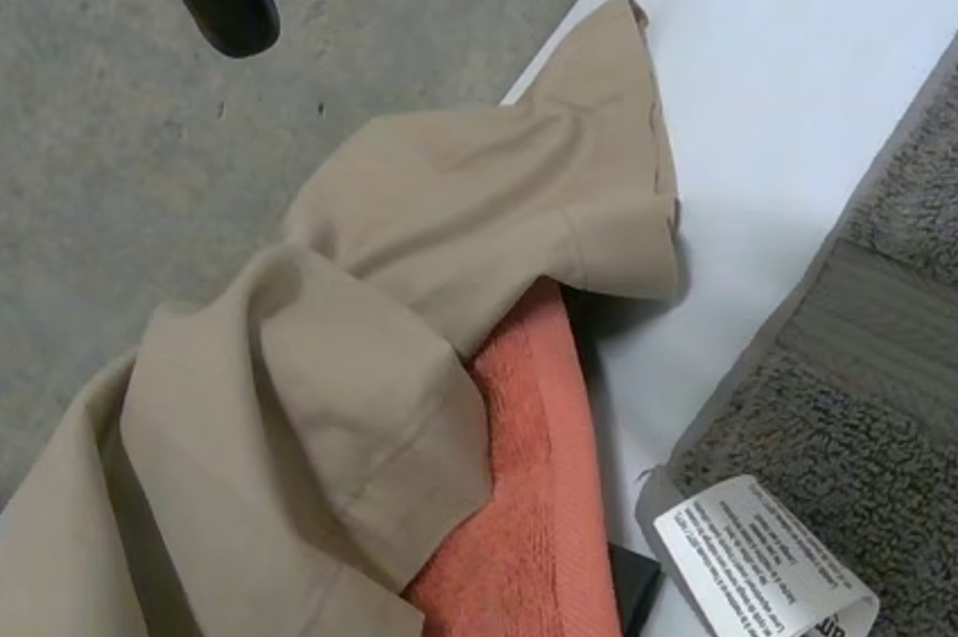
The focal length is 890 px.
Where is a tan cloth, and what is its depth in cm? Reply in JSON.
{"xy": [177, 617], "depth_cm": 23.6}
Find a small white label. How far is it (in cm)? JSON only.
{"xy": [746, 545], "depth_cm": 22.4}
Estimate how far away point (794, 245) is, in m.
0.284
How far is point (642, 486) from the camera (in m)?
0.267
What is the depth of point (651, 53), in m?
0.467
